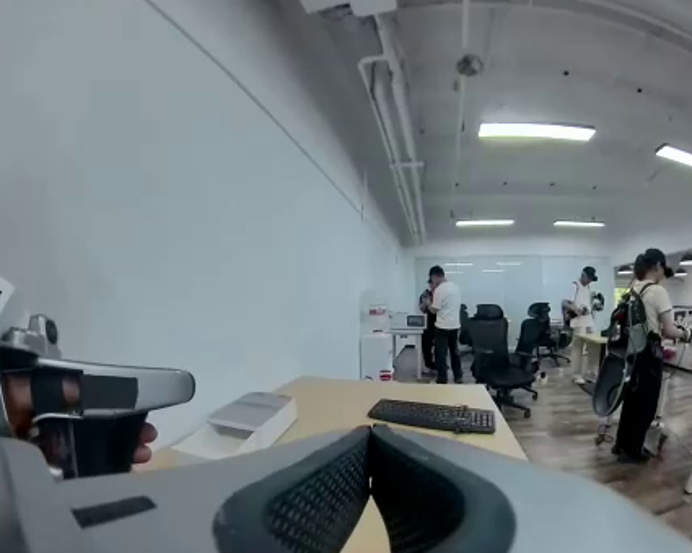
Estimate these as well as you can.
What is the distance between the camera and the keyboard, in feet? Leave out the unit.
2.4
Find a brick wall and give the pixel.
brick wall not visible
farther from camera: the surface at [461, 241] than the surface at [271, 438]? True or false?
true
